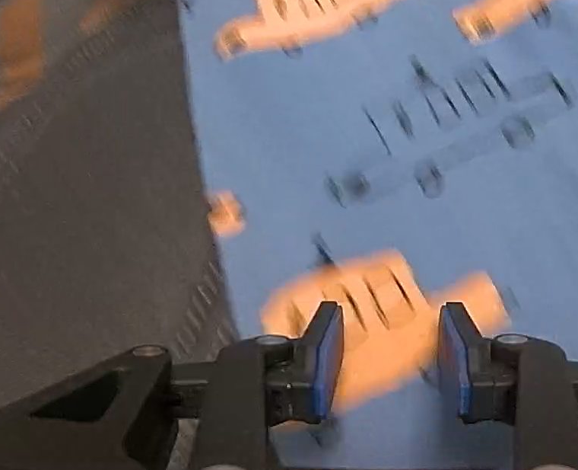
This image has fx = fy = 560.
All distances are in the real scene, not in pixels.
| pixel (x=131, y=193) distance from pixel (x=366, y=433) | 148 mm |
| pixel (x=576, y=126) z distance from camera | 191 mm |
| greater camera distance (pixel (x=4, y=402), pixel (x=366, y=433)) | Pixel (x=4, y=402) |
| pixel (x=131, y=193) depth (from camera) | 249 mm |
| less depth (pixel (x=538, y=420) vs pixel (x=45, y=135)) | Pixel (x=538, y=420) |
